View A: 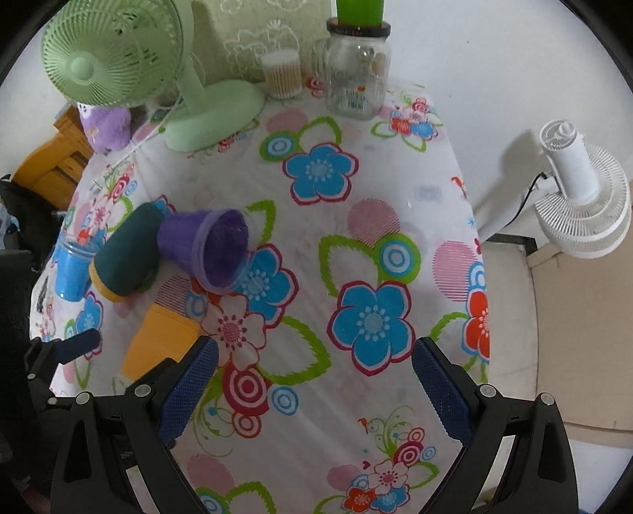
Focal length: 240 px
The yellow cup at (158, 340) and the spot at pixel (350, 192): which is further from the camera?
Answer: Looks like the spot at pixel (350, 192).
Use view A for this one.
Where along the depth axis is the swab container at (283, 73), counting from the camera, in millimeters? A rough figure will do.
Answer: 270 millimeters or so.
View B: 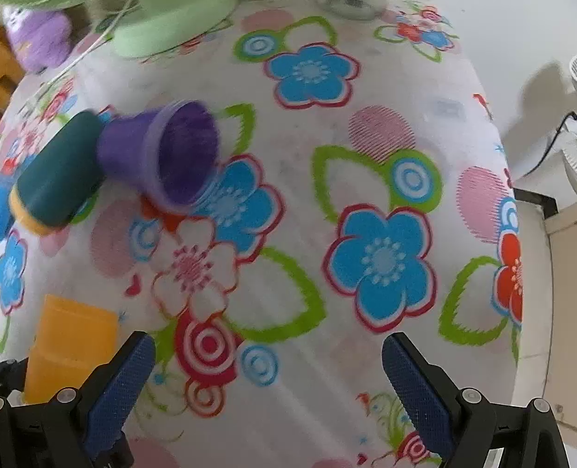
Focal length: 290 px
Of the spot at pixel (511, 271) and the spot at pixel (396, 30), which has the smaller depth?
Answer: Closer: the spot at pixel (511, 271)
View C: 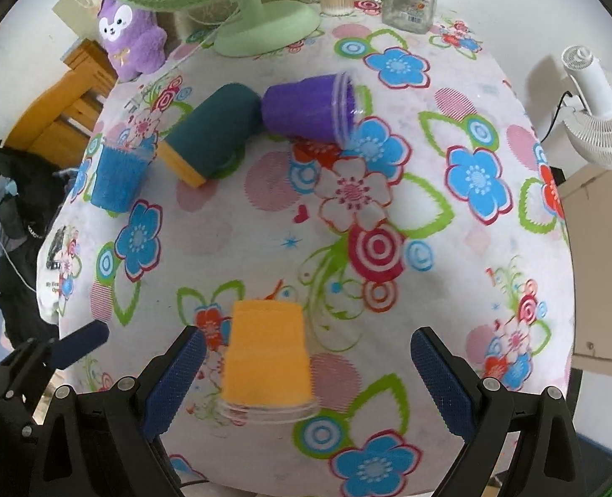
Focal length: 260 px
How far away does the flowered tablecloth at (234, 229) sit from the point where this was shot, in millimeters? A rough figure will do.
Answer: The flowered tablecloth at (234, 229) sits about 242 millimeters away.
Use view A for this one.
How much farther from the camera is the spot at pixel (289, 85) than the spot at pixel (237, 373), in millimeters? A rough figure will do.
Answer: Something like 87 millimeters.
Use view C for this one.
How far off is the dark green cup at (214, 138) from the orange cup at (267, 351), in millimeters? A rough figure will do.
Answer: About 193 millimeters apart.
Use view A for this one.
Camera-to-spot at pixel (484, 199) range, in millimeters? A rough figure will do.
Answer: 650 millimeters, roughly.
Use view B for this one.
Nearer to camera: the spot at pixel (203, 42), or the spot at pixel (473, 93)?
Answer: It looks like the spot at pixel (473, 93) is nearer.
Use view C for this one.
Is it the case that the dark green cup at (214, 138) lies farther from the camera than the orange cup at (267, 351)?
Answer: Yep.
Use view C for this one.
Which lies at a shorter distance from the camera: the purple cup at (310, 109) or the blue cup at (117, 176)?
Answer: That's the purple cup.
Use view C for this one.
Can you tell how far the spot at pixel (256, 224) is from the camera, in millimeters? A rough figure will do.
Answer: Estimated at 239 millimeters.
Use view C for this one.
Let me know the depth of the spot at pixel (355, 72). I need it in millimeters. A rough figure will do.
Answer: It's about 260 millimeters away.
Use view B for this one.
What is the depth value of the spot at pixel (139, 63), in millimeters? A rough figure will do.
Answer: About 262 millimeters from the camera.
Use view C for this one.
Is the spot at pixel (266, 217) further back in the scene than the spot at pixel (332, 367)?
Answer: Yep.
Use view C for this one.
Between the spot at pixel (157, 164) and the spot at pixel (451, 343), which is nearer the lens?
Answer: The spot at pixel (451, 343), I think.
